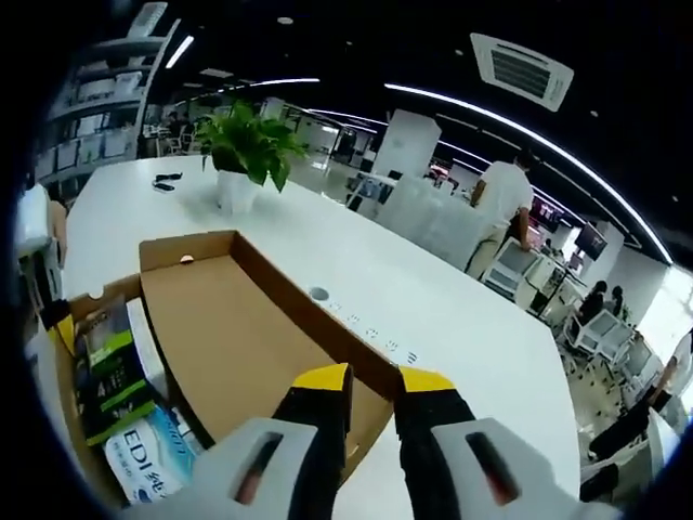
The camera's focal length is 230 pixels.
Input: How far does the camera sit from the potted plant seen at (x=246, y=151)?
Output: 50.7 centimeters
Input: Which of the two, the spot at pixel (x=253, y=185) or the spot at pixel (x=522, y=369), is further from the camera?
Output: The spot at pixel (x=253, y=185)
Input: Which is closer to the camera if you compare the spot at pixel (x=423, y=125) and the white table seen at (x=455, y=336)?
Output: The white table seen at (x=455, y=336)
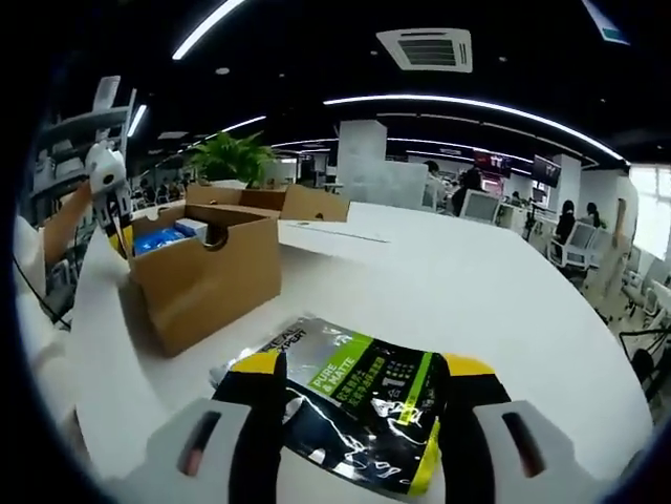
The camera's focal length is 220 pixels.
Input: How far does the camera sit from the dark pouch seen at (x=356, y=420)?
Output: 10.0 centimeters
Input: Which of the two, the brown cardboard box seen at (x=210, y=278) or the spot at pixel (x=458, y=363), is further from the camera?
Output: The brown cardboard box seen at (x=210, y=278)
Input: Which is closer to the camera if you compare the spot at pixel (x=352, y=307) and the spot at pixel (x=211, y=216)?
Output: The spot at pixel (x=352, y=307)
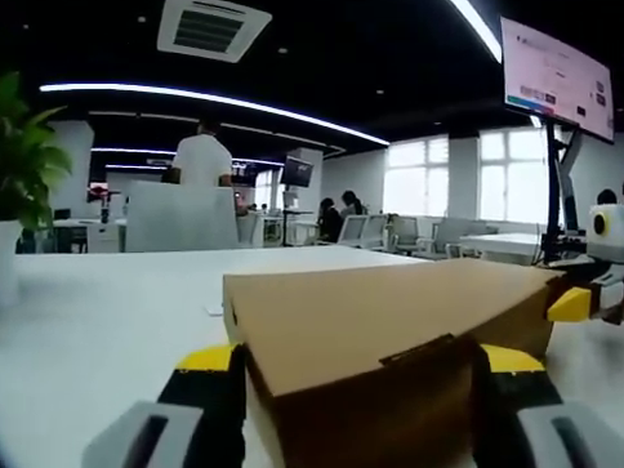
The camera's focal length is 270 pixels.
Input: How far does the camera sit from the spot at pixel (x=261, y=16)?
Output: 169.4 centimeters
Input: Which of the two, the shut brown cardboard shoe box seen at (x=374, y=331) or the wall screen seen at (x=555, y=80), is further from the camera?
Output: The wall screen
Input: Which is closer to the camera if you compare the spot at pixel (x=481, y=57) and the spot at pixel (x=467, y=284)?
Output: The spot at pixel (x=467, y=284)
